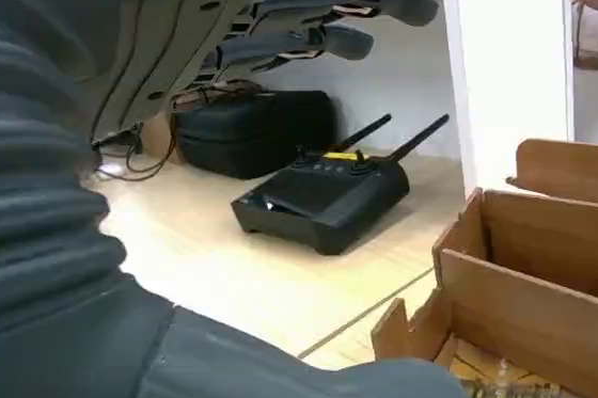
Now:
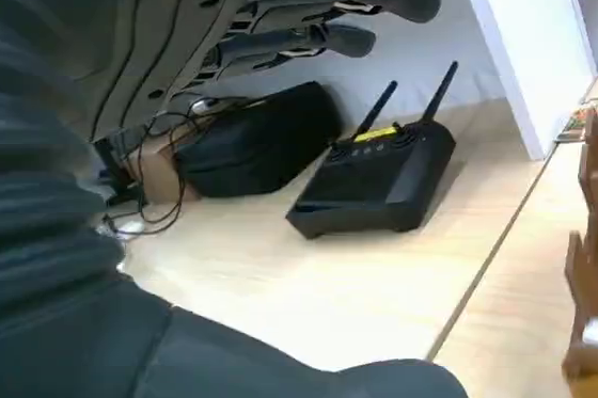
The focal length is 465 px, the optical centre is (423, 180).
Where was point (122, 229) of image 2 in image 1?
[102, 168]
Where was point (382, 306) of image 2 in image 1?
[263, 316]
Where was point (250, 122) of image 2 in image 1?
[247, 109]
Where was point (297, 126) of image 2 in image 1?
[290, 127]
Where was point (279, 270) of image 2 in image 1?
[203, 251]
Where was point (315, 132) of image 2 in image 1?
[306, 138]
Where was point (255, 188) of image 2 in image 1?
[232, 171]
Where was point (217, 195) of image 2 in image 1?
[198, 166]
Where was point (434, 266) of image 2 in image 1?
[328, 295]
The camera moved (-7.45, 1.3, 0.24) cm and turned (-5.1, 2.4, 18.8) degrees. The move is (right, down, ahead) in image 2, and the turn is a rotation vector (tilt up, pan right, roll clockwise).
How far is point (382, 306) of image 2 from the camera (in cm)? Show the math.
Same point in image 1: (263, 316)
Lens distortion: small
Corrected for the turn = (263, 316) rotated by (5.1, -2.4, -18.8) degrees = (291, 321)
Parallax in x = 291 - 382 = -91 px
Pixels from centre = 291 - 423 = -132 px
Depth = (focal length * move right - pixels from centre * move ahead) / parallax = (465 * (-7.45) - (-132) * 0.24) / (-91) = (-3464.25 - (-31.68)) / (-91) = -3432.57 / (-91) = 37.7 cm
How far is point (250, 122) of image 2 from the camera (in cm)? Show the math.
Same point in image 1: (247, 109)
Lens distortion: small
Corrected for the turn = (247, 109) rotated by (5.1, -2.4, -18.8) degrees = (202, 131)
Parallax in x = 202 - 250 = -48 px
Pixels from centre = 202 - 423 = -221 px
Depth = (focal length * move right - pixels from centre * move ahead) / parallax = (465 * (-7.45) - (-221) * 0.24) / (-48) = (-3464.25 - (-53.04)) / (-48) = -3411.21 / (-48) = 71.1 cm
